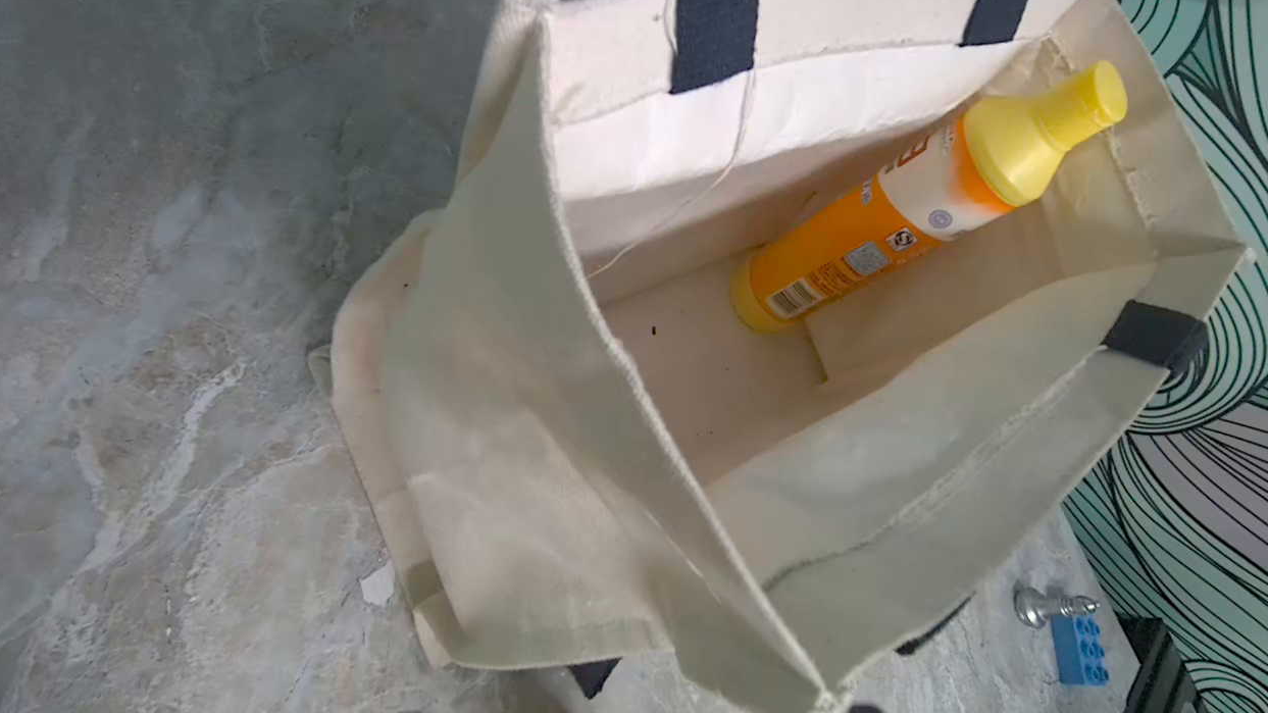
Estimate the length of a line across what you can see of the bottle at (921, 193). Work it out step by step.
True size ≈ 24.1 cm
Edges: (731, 291), (1124, 89)
Apparent size = √((1124 - 731)² + (291 - 89)²) = 442 px
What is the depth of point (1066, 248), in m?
0.350
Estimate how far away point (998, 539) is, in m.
0.194
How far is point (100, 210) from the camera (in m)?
0.299
